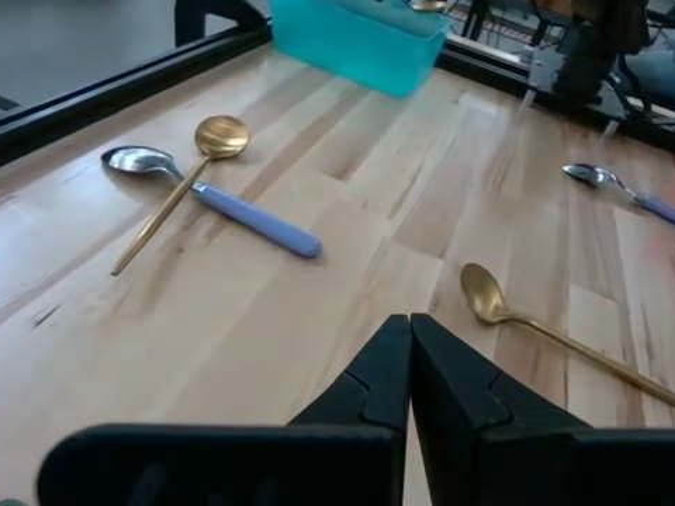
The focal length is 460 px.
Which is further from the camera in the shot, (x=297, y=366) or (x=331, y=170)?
(x=331, y=170)

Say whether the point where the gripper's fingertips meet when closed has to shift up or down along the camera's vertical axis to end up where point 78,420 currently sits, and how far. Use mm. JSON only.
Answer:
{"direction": "down", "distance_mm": 48}

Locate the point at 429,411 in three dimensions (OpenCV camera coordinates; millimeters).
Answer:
(17, 29, 81)

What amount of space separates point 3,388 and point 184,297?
8.2cm

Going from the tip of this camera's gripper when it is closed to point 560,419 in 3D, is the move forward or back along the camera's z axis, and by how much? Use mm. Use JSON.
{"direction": "back", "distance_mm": 51}

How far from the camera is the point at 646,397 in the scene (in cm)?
24.7

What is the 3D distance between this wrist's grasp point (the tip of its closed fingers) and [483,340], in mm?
167

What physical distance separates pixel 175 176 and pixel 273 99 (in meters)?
0.159

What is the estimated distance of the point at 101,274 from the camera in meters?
0.246

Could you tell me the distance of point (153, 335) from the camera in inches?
8.85

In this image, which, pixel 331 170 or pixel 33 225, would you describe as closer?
pixel 33 225

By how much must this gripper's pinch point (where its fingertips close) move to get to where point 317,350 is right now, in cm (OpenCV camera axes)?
(-2.8, 3.0, 12.6)

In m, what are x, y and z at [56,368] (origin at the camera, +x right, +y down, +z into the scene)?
(-0.121, 0.050, 0.204)

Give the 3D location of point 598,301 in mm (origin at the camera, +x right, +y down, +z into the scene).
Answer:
(182, 34, 303)

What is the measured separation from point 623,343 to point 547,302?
0.172 feet

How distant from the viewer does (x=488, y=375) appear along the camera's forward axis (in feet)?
0.234

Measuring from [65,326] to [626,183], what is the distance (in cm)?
49.7

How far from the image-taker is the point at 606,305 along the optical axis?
300mm

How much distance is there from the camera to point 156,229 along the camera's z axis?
0.279 meters

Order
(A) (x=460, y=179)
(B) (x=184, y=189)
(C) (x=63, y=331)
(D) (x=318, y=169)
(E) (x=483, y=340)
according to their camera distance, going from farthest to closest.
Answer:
(A) (x=460, y=179) > (D) (x=318, y=169) > (B) (x=184, y=189) > (E) (x=483, y=340) > (C) (x=63, y=331)

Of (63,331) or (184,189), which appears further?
(184,189)

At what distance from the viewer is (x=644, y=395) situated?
0.814 ft

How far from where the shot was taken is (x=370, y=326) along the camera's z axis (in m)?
0.252

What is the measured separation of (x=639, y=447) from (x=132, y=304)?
239 mm

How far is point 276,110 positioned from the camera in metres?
0.420

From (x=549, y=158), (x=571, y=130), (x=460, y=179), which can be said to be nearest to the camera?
(x=460, y=179)

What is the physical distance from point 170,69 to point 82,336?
282 millimetres
